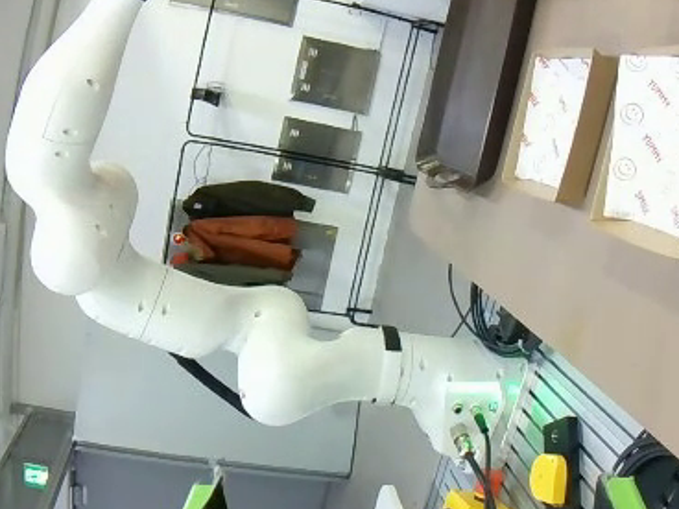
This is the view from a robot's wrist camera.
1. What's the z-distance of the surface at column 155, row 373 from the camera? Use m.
4.556 meters
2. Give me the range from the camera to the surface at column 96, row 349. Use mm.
4475 millimeters
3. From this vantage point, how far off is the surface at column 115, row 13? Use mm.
654 millimeters
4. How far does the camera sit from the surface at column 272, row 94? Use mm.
4491 millimeters
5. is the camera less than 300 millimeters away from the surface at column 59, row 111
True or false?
false
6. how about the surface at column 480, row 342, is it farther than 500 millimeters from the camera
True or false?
true
